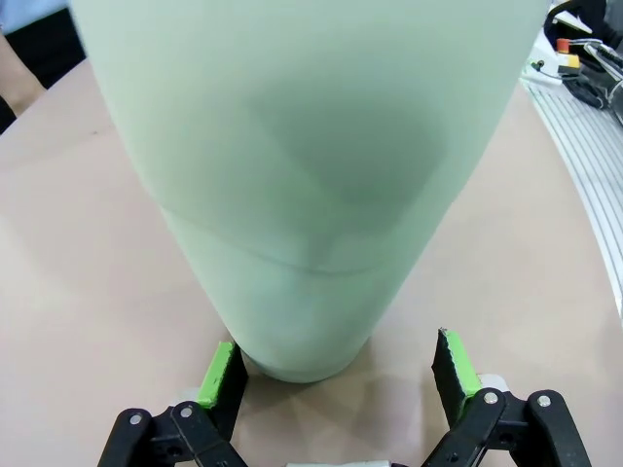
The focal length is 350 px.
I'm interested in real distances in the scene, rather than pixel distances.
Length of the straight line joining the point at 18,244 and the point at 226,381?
19.8 cm
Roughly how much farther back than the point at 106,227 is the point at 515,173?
4.8 cm
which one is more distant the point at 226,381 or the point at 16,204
the point at 16,204
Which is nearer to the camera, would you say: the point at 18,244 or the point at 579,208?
the point at 18,244
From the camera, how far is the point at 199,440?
8.4 cm
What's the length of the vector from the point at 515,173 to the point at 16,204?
40.5 cm
